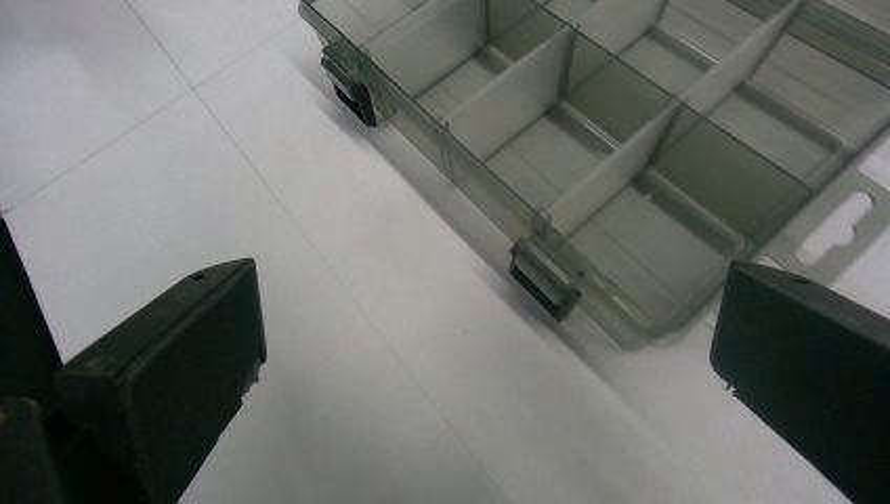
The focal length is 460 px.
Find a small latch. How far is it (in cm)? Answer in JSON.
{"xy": [536, 271], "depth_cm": 14.8}
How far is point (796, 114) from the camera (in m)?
0.187
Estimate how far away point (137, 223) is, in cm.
20.7
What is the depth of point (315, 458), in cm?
16.0
